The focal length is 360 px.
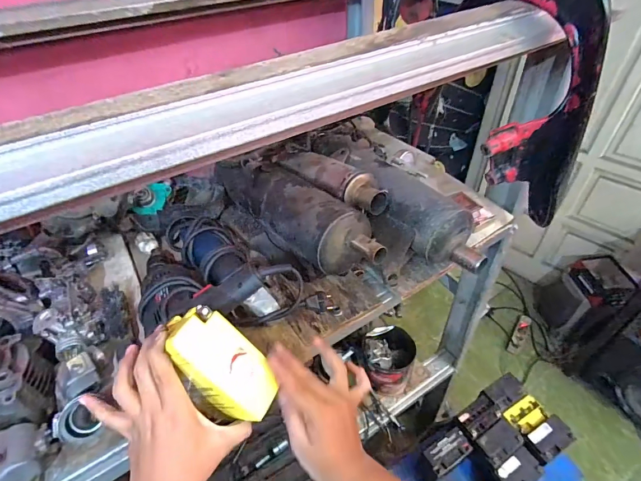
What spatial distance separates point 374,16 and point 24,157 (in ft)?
2.915

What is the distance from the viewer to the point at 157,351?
36.3 cm

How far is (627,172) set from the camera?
4.543 ft

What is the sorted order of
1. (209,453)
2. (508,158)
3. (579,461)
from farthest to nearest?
(579,461)
(508,158)
(209,453)

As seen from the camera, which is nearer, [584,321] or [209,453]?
[209,453]

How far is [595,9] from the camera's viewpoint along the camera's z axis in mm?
367

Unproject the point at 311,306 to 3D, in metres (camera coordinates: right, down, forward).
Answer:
(-0.014, 0.099, 0.537)

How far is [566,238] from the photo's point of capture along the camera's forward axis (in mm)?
1677

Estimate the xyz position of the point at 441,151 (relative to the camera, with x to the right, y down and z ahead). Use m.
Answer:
(0.631, -0.464, 1.881)

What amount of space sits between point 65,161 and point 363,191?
0.454m

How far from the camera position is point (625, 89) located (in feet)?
4.204

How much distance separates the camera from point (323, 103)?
0.298 meters

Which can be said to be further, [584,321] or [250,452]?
[584,321]

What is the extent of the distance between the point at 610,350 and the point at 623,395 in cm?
16.6

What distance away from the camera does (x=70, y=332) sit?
517 mm

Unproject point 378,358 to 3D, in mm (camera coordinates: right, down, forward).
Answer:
(154, 314, 958)

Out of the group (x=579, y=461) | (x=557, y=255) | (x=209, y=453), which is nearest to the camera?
(x=209, y=453)

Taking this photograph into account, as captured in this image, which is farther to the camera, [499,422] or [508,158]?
[499,422]

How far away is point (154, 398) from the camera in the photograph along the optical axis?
0.361 meters

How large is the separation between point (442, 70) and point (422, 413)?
1.413 metres

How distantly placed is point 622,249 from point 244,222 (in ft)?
5.270

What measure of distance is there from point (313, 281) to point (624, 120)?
1435mm

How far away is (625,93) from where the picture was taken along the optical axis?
50.68 inches
